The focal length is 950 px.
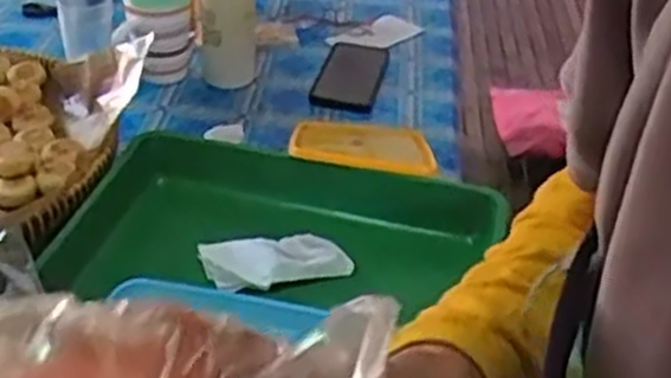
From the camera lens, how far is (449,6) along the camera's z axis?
137.7 cm

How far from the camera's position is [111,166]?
2.788 ft

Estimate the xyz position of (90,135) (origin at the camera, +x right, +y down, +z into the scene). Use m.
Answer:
(-0.244, -0.052, 0.921)

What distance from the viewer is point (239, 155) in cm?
89.8

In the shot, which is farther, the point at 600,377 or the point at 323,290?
the point at 323,290

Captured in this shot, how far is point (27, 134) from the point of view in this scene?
0.897 metres

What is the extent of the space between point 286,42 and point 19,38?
36.4 cm

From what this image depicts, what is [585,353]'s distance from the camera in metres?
0.253

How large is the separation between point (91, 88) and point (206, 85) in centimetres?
18.6

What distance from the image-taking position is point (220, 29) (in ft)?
3.579

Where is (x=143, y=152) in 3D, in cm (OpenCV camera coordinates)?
(-18.0, -3.4, 87.4)

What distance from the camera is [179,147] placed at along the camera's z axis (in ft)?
2.930

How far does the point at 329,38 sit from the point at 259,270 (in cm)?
52.5

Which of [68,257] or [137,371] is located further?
[68,257]

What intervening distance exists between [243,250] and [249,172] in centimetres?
10.5

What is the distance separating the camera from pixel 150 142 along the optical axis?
0.879m

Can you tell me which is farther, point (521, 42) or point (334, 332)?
point (521, 42)

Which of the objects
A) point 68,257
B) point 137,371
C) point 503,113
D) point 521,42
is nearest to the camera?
point 137,371

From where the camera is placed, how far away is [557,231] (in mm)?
374

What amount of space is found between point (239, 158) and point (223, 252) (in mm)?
127

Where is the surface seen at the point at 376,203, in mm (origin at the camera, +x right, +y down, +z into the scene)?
(36, 12, 870)

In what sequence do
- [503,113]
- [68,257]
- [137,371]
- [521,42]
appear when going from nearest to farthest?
[137,371]
[68,257]
[503,113]
[521,42]

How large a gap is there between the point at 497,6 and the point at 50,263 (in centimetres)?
150.6
